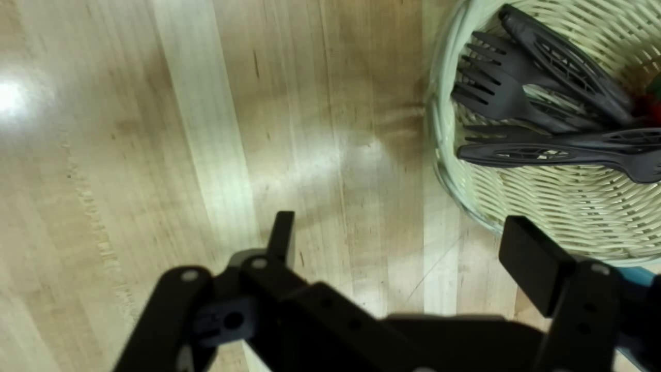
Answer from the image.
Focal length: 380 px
farther from lens, point 234,300 or point 58,37 - point 58,37
far object point 98,164 vs point 546,260 - point 98,164
point 503,37 distance from lens - 20 centimeters
point 380,46 camera depth - 20 centimeters
